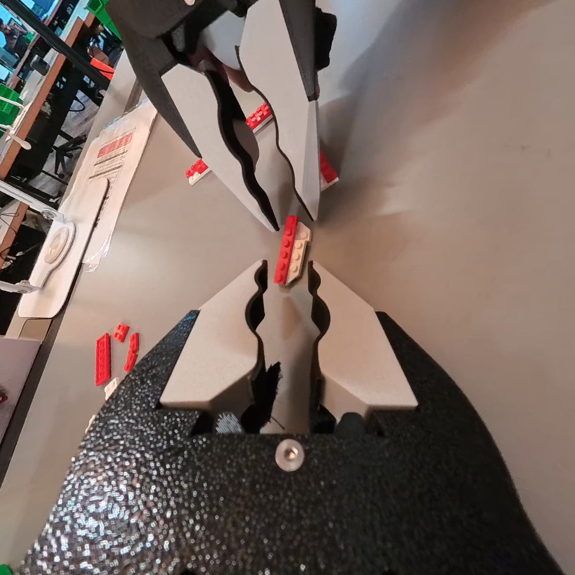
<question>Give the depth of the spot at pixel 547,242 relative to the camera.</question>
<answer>About 0.107 m.</answer>
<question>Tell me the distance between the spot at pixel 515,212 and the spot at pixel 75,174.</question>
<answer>About 0.674 m.</answer>
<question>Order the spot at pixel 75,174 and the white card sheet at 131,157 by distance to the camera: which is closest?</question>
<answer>The white card sheet at 131,157.</answer>
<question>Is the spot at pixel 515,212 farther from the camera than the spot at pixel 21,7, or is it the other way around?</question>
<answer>The spot at pixel 21,7.</answer>
